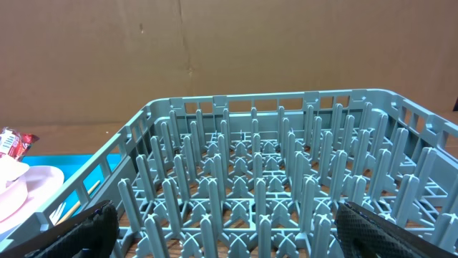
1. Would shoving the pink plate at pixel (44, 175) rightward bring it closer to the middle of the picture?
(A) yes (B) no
A
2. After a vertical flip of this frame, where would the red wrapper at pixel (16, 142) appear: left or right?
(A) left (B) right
A
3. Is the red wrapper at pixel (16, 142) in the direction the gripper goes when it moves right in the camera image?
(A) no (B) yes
A
